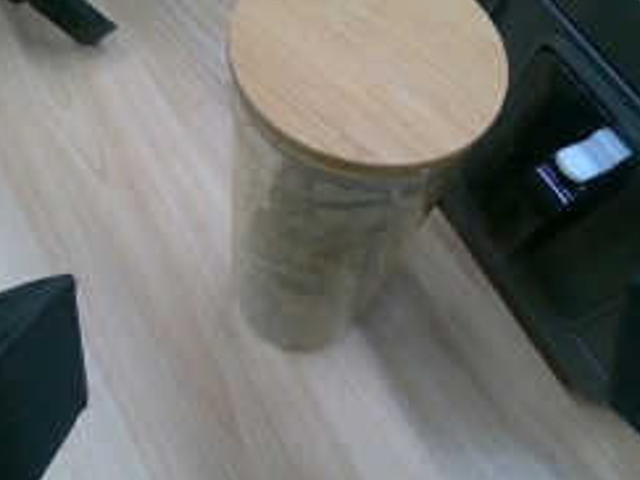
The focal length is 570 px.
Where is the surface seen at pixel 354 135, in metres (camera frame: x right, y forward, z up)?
(0.007, 0.124, 0.022)

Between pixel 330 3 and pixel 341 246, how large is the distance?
62mm

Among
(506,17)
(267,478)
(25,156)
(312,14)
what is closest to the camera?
(312,14)

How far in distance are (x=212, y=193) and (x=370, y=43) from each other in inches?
6.72

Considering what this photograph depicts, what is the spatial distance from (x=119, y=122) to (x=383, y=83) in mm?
211

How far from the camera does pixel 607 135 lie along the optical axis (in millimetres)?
186

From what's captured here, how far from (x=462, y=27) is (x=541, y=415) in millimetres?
193

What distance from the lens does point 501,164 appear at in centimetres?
23.7

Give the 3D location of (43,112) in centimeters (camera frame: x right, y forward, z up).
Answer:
(-14.7, 29.8, 6.8)

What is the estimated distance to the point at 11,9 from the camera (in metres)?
0.33

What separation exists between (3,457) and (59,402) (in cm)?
1.3

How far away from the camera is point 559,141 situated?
0.673 feet

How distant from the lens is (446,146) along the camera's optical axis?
4.98 inches

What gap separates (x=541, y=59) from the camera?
19.8cm

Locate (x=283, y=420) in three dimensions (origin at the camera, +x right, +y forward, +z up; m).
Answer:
(-0.016, 0.248, -0.079)

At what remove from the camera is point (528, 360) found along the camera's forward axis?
27.7 cm

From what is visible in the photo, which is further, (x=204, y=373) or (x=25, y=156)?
(x=25, y=156)

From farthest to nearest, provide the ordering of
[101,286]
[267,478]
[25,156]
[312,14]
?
[25,156], [101,286], [267,478], [312,14]

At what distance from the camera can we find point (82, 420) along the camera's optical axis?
23.5cm

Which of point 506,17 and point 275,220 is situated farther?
point 506,17

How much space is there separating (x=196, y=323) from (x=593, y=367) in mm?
171

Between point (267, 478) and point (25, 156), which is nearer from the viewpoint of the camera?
point (267, 478)

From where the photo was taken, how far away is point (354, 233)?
0.15 meters
